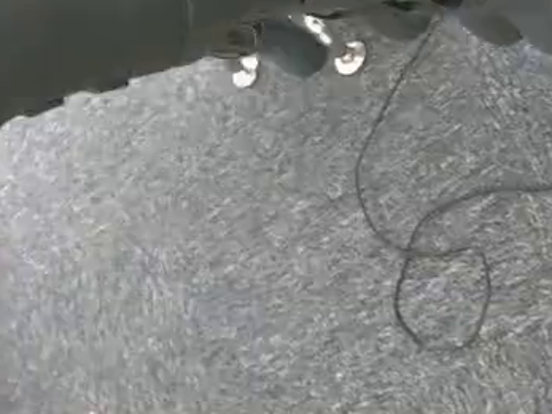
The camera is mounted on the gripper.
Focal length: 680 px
1. The spot at (104, 382) is less than 2 m from camera, true?
Yes
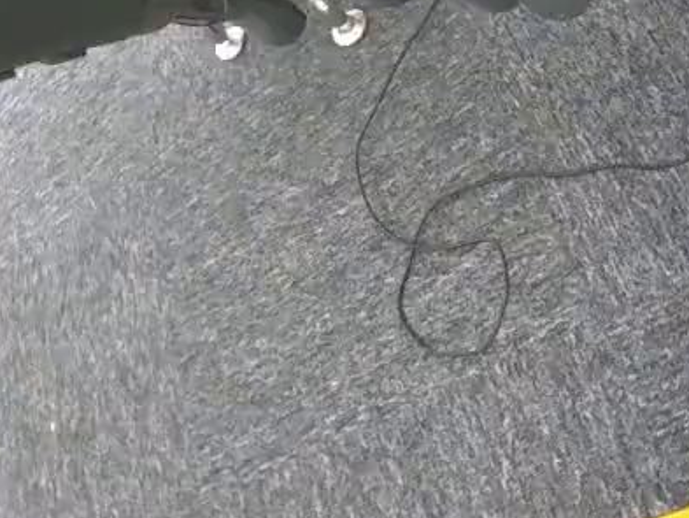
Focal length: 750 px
2. The spot at (42, 274) is less than 0.5 m from camera, true?
No
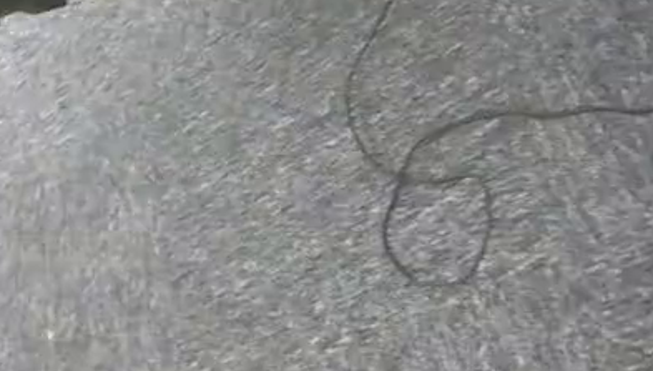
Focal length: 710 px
3. The spot at (507, 135) is less than 1.3 m from camera, true?
Yes
